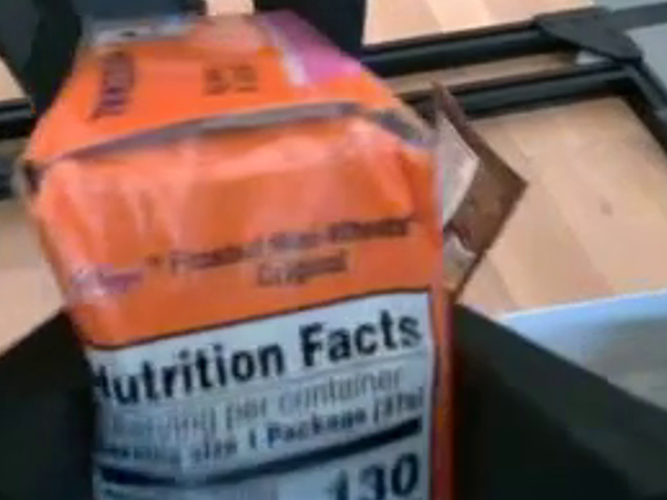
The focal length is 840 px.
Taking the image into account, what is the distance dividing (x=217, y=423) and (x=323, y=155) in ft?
0.095

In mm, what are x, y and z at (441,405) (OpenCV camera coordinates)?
(11, 16, 94)

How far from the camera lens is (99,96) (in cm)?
8.1

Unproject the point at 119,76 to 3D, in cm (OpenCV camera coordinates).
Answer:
(-2.3, -1.8, 8.5)

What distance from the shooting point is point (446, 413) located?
9.5 cm

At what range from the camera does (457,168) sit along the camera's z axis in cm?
46.9

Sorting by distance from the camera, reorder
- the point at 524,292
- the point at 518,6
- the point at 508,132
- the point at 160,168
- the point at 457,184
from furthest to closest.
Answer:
the point at 518,6
the point at 508,132
the point at 524,292
the point at 457,184
the point at 160,168

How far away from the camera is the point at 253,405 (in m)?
0.085

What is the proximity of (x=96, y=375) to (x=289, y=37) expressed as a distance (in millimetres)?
43

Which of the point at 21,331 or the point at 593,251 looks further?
the point at 593,251

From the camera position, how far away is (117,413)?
8.2 centimetres

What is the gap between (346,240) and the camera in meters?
0.081

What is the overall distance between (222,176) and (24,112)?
523 millimetres

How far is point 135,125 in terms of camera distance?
0.077 m

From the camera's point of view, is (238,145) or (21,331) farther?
(21,331)

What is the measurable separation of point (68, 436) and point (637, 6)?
2.295 meters

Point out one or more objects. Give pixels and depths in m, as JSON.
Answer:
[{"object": "nutrition panel", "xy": [258, 423], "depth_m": 0.086}]

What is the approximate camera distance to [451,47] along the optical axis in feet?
2.111
